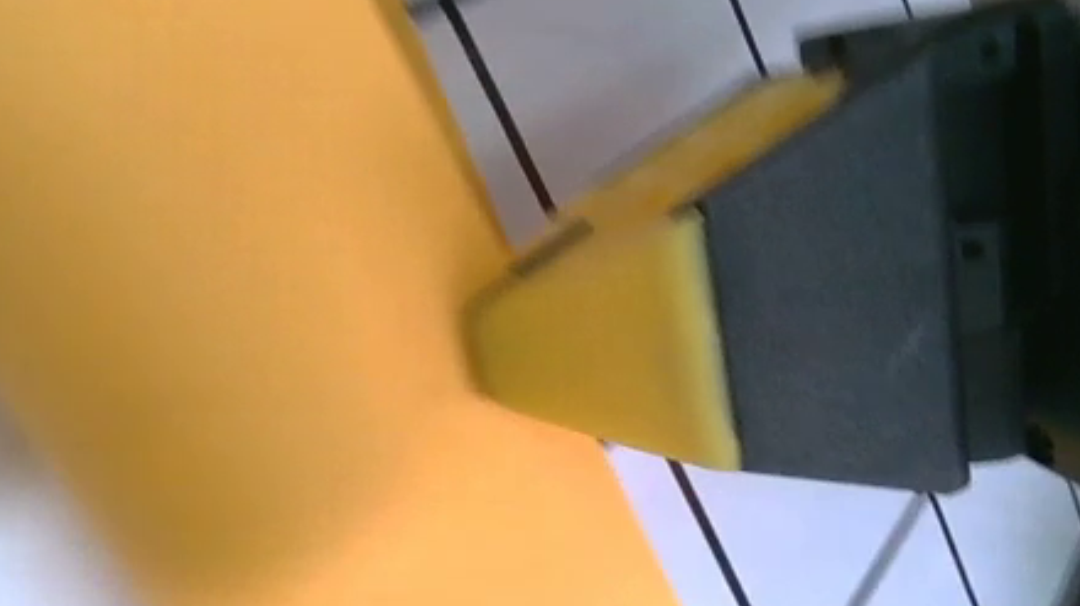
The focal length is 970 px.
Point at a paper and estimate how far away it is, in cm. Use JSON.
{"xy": [207, 251], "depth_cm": 12.5}
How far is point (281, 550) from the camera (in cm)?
13.3
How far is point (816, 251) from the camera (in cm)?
12.1
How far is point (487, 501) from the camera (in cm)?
14.6
